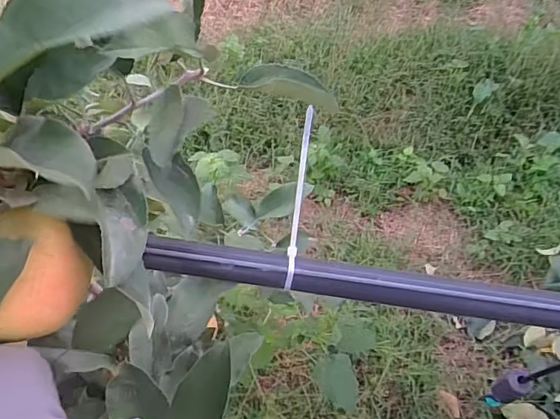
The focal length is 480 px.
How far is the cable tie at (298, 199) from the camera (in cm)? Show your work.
Endpoints: (310, 105), (286, 290)
Actual span ≈ 12.1 cm
Span in the image = √((310 - 286)² + (290 - 105)²) = 187 px
Distance = focal length × actual span / span in the image = 480 × 12.1 / 187 = 31.1 cm
